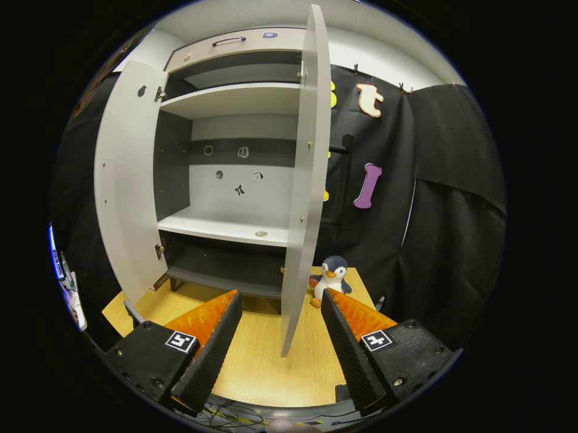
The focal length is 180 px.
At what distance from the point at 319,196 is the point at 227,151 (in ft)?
2.001

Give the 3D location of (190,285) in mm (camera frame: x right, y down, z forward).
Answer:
(-439, 347, 670)

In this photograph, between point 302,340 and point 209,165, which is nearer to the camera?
point 302,340

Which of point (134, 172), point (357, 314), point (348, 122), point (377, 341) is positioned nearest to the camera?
point (377, 341)

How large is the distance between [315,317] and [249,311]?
25.0 centimetres

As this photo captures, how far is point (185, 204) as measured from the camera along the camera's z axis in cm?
72.8

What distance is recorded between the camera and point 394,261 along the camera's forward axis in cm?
106.2

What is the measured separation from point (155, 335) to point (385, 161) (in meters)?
1.119

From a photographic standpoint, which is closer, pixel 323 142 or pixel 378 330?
pixel 378 330

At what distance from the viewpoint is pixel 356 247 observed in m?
1.072

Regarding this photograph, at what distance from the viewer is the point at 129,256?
0.377 metres

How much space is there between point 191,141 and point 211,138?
10.4 centimetres

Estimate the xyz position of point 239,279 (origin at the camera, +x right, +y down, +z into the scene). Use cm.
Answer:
(-17.9, 26.3, 61.8)

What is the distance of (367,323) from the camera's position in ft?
0.275

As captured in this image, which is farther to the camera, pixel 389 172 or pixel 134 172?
pixel 389 172

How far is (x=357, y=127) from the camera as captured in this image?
821 millimetres

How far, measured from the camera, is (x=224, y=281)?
589 mm

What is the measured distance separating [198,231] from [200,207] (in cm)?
30.2

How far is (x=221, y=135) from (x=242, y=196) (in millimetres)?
321

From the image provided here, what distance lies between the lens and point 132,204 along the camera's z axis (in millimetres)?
390

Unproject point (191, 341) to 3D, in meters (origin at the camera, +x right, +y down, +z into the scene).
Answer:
(-0.046, 0.068, 0.056)

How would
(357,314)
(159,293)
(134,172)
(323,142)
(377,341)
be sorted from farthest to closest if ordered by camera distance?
(159,293) > (134,172) > (323,142) > (357,314) > (377,341)

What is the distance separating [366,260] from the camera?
43.15 inches
